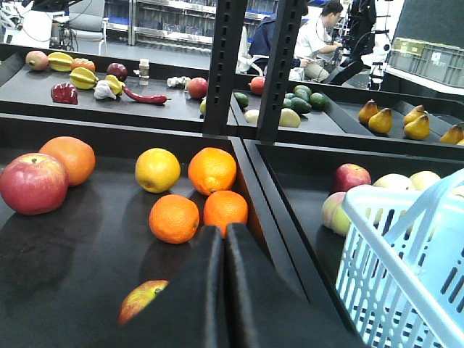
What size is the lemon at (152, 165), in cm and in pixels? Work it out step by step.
True size ≈ 8.3 cm
Opposite edges: (141, 154), (173, 186)
Size in pixels = √((173 - 141)² + (186 - 154)²) = 45 px
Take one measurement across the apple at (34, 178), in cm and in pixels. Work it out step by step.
True size ≈ 9.5 cm
Opposite edges: (34, 153), (34, 214)
Size in pixels = 214 - 153 = 61 px
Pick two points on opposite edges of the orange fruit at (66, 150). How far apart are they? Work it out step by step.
True size ≈ 8.8 cm
Opposite edges: (55, 137), (88, 175)
Size in pixels = √((88 - 55)² + (175 - 137)²) = 50 px
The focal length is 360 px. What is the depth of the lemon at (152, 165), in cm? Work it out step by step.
Depth = focal length · true size / size in pixels = 360 · 8.3 / 45 = 66.4 cm
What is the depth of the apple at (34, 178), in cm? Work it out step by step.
Depth = focal length · true size / size in pixels = 360 · 9.5 / 61 = 56.1 cm
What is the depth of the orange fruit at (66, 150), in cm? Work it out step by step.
Depth = focal length · true size / size in pixels = 360 · 8.8 / 50 = 63.4 cm
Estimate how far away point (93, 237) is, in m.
0.535
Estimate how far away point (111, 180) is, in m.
0.702
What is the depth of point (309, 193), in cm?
77.8
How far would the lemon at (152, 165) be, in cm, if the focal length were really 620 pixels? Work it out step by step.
Depth = focal length · true size / size in pixels = 620 · 8.3 / 45 = 114.4 cm
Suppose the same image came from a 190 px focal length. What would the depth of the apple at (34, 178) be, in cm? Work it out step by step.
Depth = focal length · true size / size in pixels = 190 · 9.5 / 61 = 29.6 cm
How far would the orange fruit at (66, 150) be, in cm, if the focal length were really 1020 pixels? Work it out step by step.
Depth = focal length · true size / size in pixels = 1020 · 8.8 / 50 = 179.5 cm
